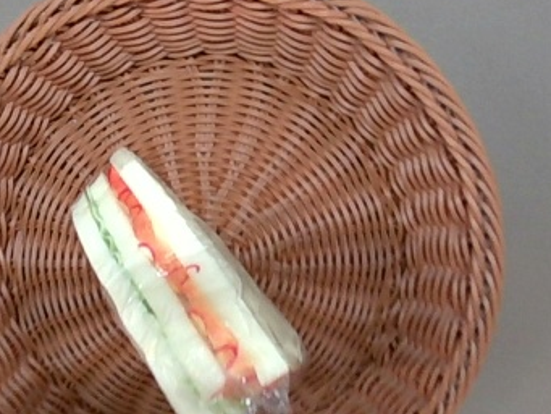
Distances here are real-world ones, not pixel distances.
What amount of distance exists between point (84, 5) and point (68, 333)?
6.82 inches

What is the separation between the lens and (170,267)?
269mm

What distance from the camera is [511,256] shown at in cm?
37.2

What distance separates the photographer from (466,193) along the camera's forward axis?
30.7 cm

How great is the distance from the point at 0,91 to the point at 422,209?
8.60 inches

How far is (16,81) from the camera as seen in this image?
0.29 meters

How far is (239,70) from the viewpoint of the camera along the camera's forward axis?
33.8cm

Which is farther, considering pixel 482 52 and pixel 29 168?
pixel 482 52

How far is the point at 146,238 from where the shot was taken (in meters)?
0.28

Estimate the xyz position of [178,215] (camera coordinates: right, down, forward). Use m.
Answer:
(-0.044, 0.004, 0.282)

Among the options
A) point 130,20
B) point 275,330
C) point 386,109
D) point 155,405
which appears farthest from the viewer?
point 155,405

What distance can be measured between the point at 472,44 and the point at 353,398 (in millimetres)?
204

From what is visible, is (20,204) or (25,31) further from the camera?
(20,204)

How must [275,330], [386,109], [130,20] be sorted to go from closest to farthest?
[275,330], [130,20], [386,109]

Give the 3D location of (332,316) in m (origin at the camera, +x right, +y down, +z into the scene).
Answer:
(0.031, 0.062, 0.353)

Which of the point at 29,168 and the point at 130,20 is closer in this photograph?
the point at 130,20

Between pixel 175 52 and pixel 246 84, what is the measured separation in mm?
40

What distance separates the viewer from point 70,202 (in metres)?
0.33

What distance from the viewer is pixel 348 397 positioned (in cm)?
35.4

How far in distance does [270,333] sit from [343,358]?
0.385 ft

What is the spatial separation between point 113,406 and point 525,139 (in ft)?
0.91

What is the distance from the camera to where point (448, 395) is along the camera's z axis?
31.7 centimetres

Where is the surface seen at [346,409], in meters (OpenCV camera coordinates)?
(0.040, 0.114, 0.348)
